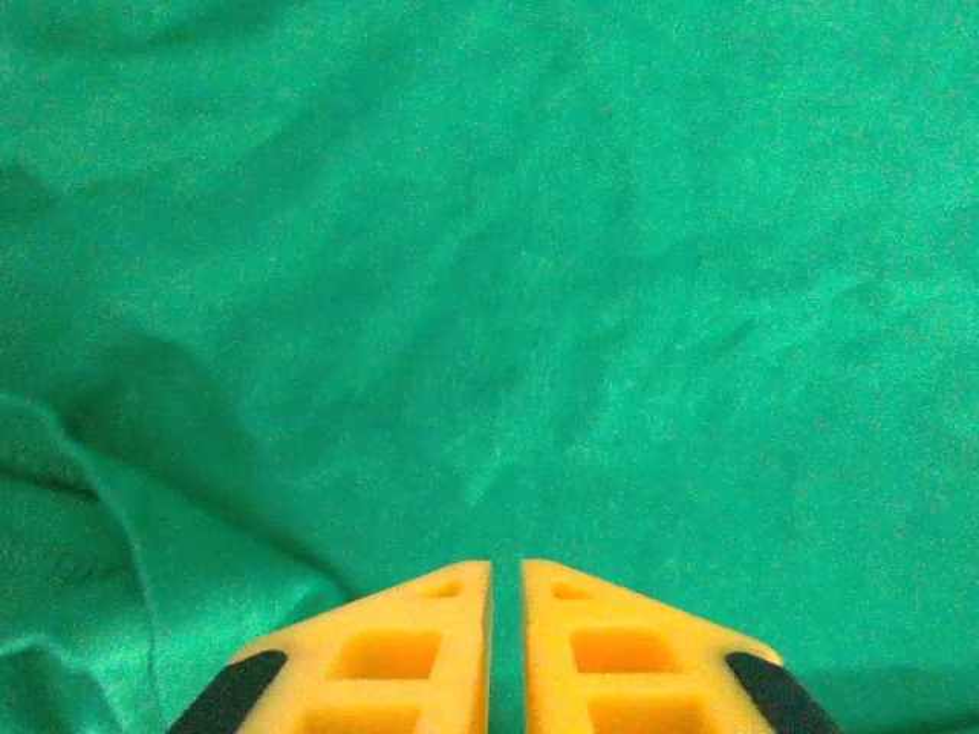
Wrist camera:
What distance is the bright green cloth t-shirt at (536, 276) from the robot's fingertips (centimeters)? Use a full sentence. -> Distance from the claw tips to the bright green cloth t-shirt at (536, 276) is estimated at 6.4 cm.
